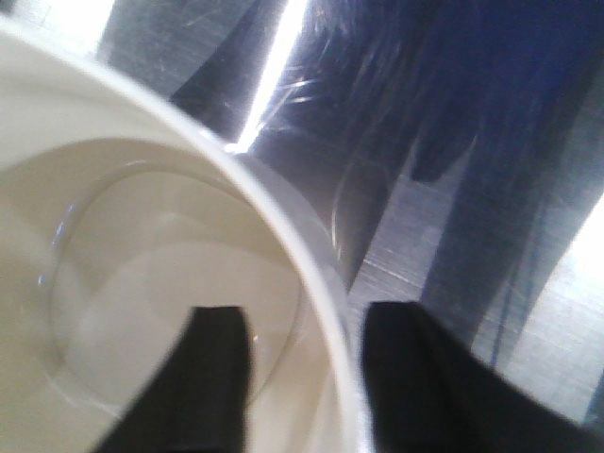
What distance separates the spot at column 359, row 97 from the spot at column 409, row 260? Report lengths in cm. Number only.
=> 6.6
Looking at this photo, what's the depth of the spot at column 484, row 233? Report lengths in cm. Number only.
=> 18.0
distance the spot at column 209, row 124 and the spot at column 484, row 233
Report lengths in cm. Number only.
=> 11.5
